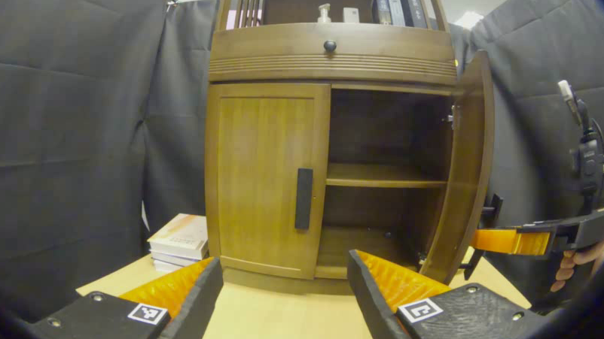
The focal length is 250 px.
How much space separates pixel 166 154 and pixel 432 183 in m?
1.153

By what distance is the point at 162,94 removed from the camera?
1.036 meters

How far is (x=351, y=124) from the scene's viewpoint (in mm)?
835

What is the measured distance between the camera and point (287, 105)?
0.505 meters

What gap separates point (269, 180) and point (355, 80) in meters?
0.319

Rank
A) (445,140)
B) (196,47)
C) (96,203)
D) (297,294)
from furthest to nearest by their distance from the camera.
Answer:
(196,47) → (96,203) → (297,294) → (445,140)

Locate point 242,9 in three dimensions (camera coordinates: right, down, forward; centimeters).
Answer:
(-19.2, -59.7, 60.8)

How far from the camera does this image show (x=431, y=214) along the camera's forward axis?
567 mm

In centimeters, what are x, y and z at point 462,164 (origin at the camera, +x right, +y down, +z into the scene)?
(33.3, 0.2, 42.1)

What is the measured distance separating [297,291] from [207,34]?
1382mm

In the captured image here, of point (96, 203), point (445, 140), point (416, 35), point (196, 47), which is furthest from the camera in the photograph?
point (196, 47)

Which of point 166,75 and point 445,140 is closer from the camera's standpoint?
point 445,140

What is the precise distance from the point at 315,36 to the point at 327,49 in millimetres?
59

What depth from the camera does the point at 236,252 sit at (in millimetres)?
613

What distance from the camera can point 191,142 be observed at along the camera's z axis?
42.65 inches

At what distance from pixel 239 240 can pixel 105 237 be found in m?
0.780

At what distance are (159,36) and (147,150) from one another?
754 millimetres

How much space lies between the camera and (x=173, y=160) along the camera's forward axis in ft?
3.574

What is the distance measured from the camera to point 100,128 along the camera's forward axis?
0.772 meters

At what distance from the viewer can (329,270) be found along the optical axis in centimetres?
61.9

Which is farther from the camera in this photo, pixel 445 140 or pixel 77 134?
pixel 77 134

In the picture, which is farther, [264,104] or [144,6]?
[144,6]

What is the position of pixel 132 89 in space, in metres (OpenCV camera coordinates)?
(-0.838, -0.425, 0.903)
